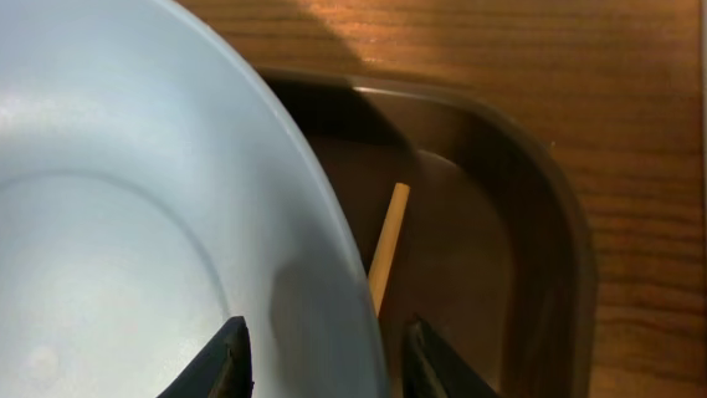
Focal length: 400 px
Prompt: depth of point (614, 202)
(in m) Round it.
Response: 0.12

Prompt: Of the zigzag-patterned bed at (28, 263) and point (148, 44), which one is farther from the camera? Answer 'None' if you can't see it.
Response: None

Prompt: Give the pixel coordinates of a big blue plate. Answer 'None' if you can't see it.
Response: (90, 229)

